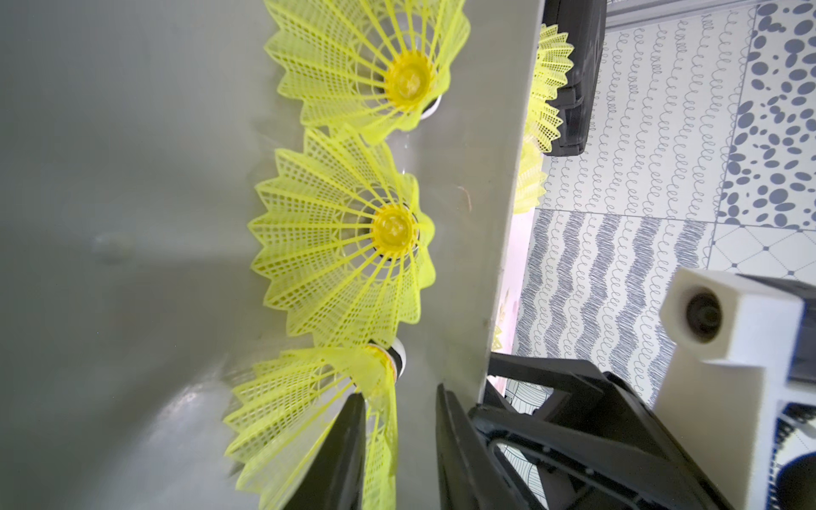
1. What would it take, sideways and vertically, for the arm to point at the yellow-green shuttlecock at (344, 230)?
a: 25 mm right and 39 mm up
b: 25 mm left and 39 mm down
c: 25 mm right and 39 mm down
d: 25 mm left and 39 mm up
d
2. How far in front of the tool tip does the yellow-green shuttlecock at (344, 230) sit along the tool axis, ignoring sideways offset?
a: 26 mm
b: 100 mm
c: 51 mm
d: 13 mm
c
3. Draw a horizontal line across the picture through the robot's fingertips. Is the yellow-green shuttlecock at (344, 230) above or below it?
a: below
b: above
b
